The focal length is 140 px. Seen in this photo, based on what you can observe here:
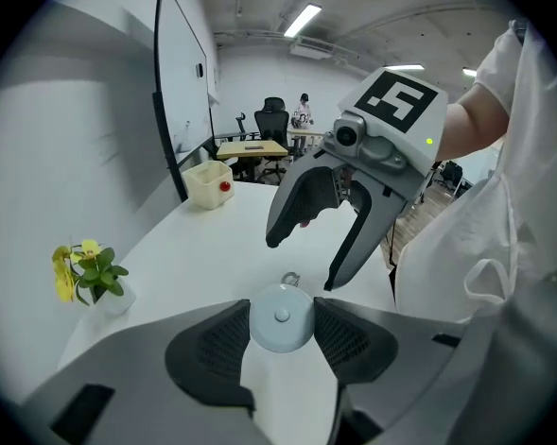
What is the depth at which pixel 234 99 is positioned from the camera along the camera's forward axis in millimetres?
3020

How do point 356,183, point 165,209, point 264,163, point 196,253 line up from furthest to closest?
point 264,163 → point 165,209 → point 196,253 → point 356,183

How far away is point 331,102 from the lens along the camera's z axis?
3.48 meters

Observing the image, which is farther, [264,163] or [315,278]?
[264,163]

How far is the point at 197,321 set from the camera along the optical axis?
0.165ft

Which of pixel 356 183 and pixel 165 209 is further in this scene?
pixel 165 209

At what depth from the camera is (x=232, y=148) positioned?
1.25m

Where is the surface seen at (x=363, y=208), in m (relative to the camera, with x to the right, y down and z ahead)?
(0.071, -0.012, 0.108)

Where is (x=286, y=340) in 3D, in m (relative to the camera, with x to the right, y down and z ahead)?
(0.005, 0.078, 0.077)

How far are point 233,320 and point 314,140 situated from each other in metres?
4.63

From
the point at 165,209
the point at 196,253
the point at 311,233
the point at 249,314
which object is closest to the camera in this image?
the point at 249,314

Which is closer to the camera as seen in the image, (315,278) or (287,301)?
(287,301)

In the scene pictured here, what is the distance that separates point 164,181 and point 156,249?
88.2cm

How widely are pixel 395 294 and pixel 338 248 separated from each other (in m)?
0.15

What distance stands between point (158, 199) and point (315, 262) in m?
1.05

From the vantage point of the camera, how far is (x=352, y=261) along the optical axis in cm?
9.9

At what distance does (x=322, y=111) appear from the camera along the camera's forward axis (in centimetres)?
360.8

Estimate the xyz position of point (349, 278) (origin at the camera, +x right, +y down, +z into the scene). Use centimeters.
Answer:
(5.4, 4.3, 9.8)

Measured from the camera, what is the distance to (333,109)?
142.03 inches

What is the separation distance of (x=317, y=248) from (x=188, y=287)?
0.27 meters

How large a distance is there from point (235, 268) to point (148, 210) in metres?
0.82

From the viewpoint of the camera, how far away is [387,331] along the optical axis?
38 mm

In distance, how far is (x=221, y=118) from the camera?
320.8 cm
